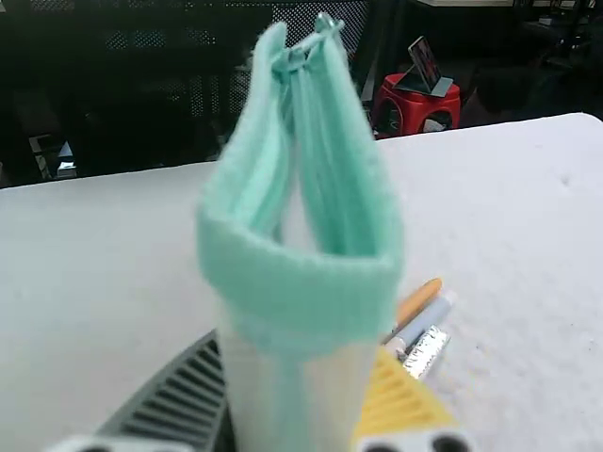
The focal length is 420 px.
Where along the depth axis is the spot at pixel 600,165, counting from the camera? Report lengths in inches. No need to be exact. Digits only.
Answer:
21
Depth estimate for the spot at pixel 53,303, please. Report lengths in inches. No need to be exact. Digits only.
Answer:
12
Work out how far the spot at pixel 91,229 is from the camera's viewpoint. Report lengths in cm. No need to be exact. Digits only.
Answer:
38
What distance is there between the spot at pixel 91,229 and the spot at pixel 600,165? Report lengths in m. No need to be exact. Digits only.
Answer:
0.59
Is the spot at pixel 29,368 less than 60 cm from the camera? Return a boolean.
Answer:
true
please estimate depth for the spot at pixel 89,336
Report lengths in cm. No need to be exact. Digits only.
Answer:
29
